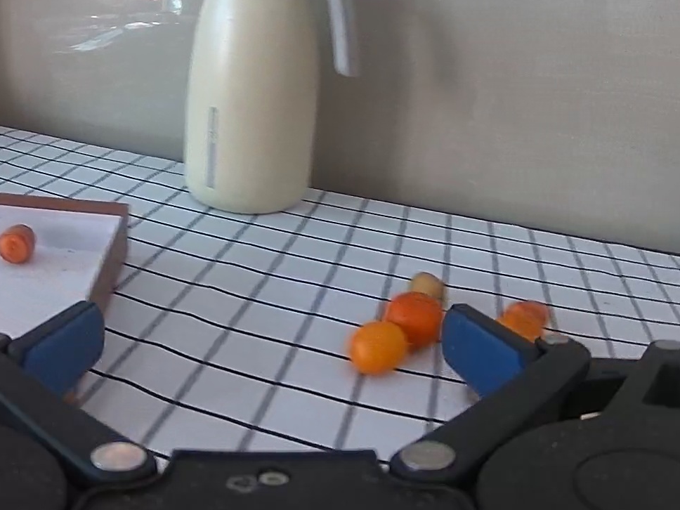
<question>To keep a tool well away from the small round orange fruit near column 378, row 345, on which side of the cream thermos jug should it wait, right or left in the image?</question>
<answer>left</answer>
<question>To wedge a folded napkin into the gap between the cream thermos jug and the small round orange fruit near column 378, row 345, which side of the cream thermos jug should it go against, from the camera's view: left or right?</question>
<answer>right</answer>
